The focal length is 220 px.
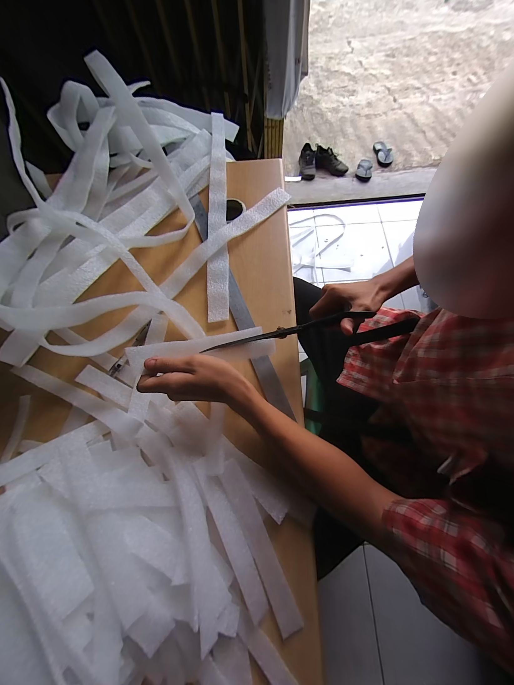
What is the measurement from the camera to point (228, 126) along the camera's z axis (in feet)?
1.864

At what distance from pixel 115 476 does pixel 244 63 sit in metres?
1.243

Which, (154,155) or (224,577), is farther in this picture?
(154,155)

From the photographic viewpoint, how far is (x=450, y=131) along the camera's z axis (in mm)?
1635

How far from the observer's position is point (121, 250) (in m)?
0.345

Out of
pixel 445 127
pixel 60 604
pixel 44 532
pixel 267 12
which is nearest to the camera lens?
pixel 60 604

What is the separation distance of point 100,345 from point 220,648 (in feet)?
1.383

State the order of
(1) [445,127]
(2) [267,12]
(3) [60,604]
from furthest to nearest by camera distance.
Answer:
(1) [445,127], (2) [267,12], (3) [60,604]

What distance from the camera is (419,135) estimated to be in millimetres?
1642

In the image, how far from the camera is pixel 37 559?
0.716 ft

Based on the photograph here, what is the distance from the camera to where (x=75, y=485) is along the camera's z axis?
9.81 inches

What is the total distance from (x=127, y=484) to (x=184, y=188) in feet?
1.691

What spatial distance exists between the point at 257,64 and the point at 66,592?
1.372 m

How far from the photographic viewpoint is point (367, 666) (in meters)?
0.771

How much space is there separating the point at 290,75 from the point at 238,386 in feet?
3.610

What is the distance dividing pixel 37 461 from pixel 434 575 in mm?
440

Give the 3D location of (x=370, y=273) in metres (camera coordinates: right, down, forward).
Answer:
(0.634, -0.383, 1.243)

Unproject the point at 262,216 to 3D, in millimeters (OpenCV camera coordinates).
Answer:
(12, -256, 453)

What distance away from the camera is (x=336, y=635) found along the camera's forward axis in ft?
2.722

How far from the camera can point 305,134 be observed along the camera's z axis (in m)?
1.742

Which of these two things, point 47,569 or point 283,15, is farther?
point 283,15

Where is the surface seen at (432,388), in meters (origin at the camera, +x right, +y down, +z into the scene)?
(0.200, 0.052, 0.254)

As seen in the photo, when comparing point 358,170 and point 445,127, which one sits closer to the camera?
point 358,170
